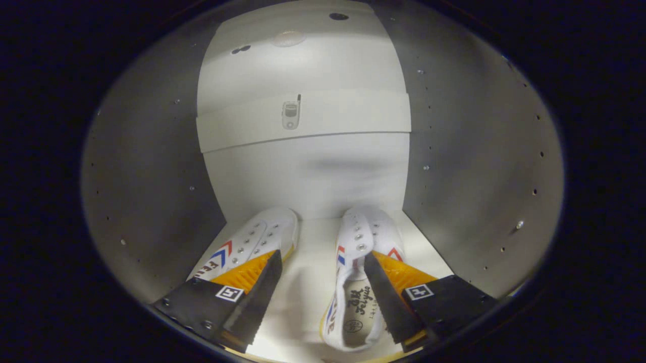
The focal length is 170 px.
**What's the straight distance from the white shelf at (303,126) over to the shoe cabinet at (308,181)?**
95 mm.

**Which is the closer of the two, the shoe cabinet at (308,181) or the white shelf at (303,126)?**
The white shelf.

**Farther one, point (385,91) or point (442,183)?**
Point (385,91).

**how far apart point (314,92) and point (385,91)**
104 mm.

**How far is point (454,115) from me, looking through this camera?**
115 mm.

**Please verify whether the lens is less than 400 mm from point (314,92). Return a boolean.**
True

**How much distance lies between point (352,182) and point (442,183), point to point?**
133 mm.

